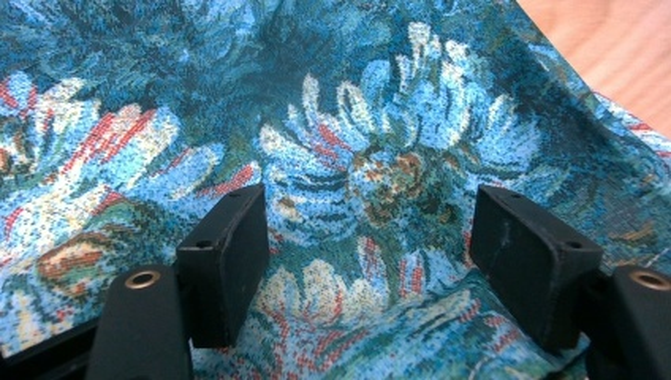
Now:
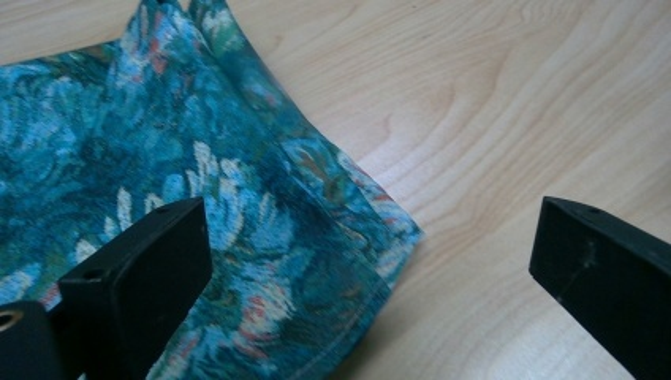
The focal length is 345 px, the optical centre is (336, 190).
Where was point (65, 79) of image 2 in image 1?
out of view
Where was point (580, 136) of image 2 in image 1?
out of view
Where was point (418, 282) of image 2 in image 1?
hidden
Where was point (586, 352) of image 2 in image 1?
out of view
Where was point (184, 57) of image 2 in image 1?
out of view
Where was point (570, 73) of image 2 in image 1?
out of view
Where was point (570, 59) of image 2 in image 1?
out of view
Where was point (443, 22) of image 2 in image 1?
out of view
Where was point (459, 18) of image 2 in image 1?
out of view
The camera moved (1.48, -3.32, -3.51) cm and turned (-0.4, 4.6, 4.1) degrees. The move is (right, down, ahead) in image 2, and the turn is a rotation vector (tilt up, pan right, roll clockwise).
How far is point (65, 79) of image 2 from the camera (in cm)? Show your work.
Same point in image 1: out of view, so can't triangulate
Depth by eye: about 17.2 cm
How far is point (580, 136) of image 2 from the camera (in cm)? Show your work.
Same point in image 1: out of view, so can't triangulate
Depth by eye: about 19.5 cm
